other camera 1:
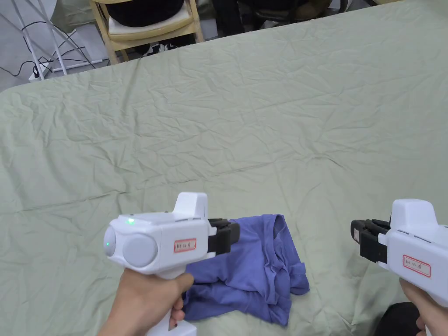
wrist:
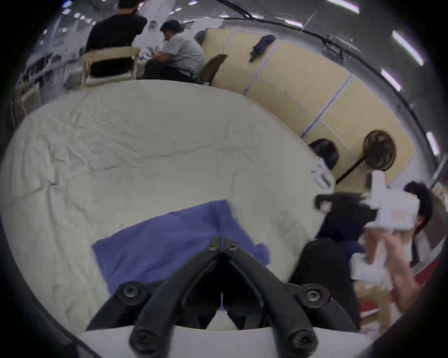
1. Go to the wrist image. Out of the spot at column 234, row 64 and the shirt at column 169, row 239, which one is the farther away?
the spot at column 234, row 64
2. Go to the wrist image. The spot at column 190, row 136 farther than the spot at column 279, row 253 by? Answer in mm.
134mm
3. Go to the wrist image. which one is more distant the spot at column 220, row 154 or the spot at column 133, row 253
the spot at column 220, row 154
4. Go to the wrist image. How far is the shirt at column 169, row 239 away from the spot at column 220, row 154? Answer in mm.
288mm
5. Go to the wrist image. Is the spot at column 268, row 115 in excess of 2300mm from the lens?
no
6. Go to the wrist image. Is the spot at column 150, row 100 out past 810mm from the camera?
no
